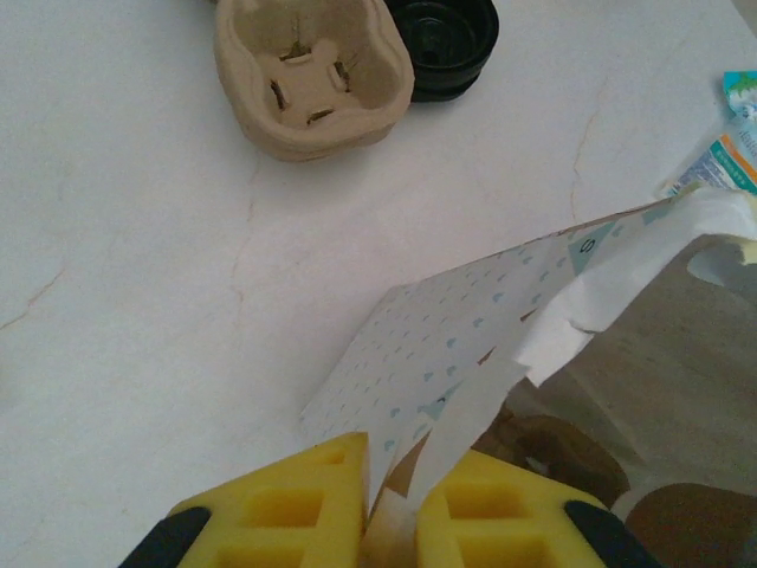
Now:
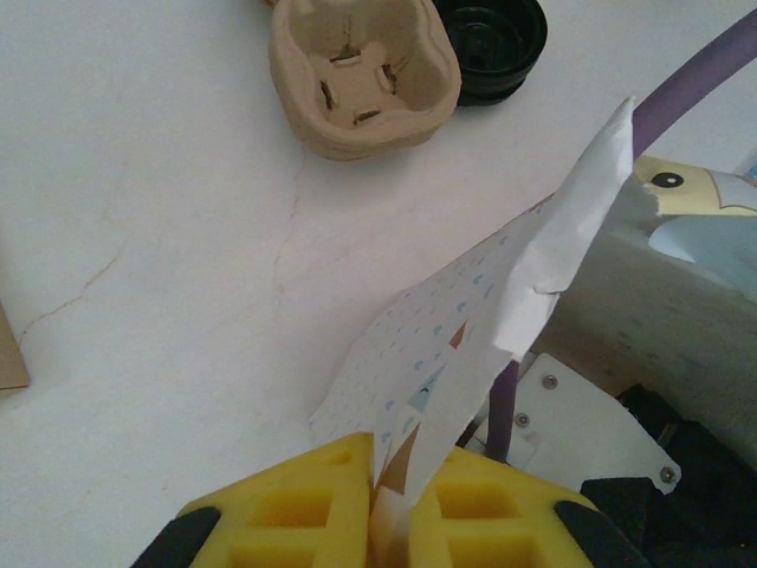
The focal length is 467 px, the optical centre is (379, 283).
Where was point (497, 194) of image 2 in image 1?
[457, 190]
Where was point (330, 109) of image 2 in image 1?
[282, 109]
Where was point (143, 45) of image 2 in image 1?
[79, 46]
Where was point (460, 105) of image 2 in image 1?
[415, 102]
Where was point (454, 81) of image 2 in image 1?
[407, 77]
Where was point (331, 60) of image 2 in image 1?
[281, 59]
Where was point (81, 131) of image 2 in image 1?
[14, 140]
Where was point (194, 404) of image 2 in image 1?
[154, 421]
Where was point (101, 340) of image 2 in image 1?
[49, 360]
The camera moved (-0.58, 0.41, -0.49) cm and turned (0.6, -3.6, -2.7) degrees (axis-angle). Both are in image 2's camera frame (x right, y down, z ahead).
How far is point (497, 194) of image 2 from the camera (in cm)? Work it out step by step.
Same point in image 1: (457, 190)
Lens distortion: small
Corrected for the turn = (457, 190) rotated by (-0.6, 3.6, 2.7) degrees = (492, 198)
Disparity in x = 492 − 497 = -5 px, too small to triangulate
Estimated depth ≈ 35.8 cm
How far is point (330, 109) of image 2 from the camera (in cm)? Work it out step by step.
Same point in image 1: (282, 109)
Lens distortion: small
Corrected for the turn = (282, 109) rotated by (-0.6, 3.6, 2.7) degrees = (321, 113)
Disparity in x = 321 − 330 = -9 px, too small to triangulate
Estimated depth ≈ 30.7 cm
